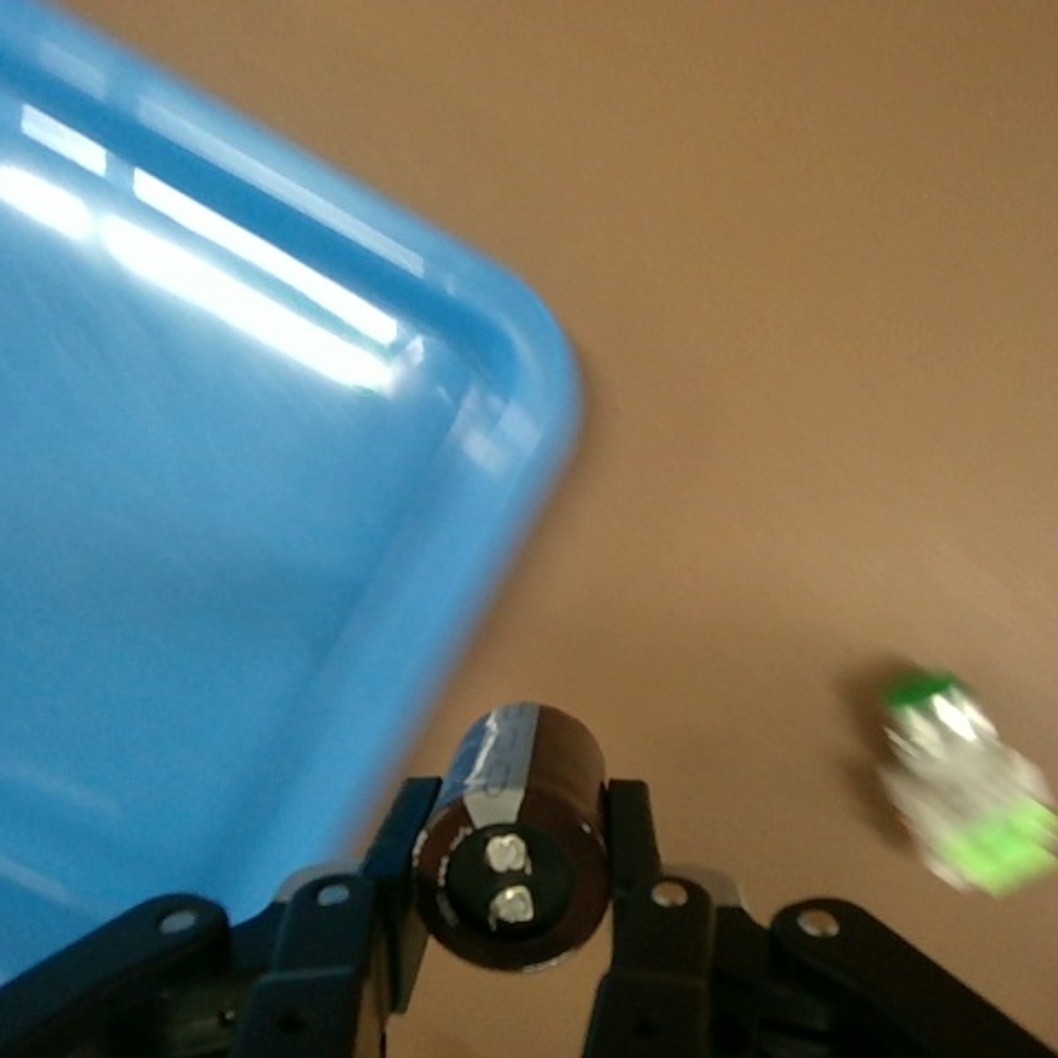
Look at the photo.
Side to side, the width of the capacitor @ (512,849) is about 0.028 m.
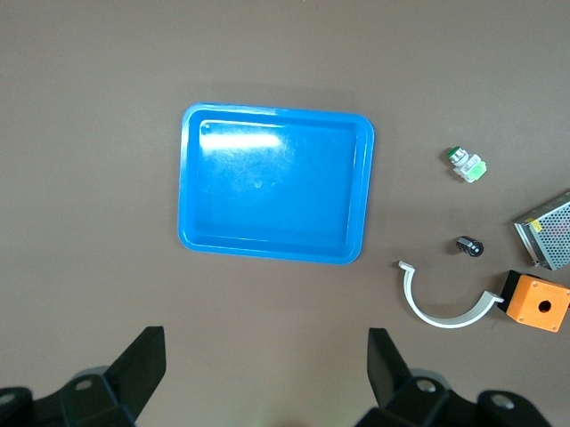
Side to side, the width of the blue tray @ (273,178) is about 0.333 m.
